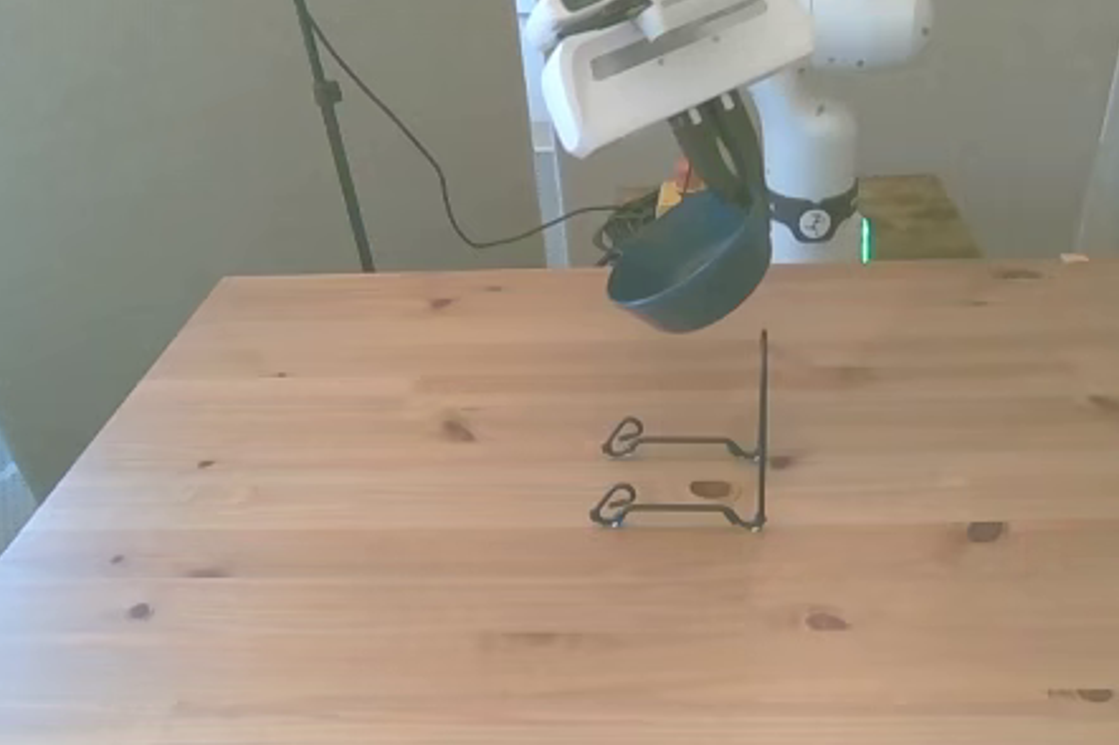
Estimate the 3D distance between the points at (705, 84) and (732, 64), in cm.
2.6
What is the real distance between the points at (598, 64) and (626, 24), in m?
0.032
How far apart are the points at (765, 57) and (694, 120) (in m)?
0.070
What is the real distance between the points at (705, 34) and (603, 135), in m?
0.104
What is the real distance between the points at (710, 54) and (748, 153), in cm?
7.2
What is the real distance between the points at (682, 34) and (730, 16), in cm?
3.9
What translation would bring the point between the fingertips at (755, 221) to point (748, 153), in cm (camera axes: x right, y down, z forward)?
-0.6, -4.6, -1.1
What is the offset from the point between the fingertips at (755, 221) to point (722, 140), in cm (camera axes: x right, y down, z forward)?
-2.4, -5.4, -1.7
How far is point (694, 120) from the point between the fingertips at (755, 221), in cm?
8.3
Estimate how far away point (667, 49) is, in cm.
67.0
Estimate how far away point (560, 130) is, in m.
0.664
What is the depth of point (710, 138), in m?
0.684
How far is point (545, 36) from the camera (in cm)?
65.2
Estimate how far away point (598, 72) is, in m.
0.656
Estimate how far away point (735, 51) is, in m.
0.686
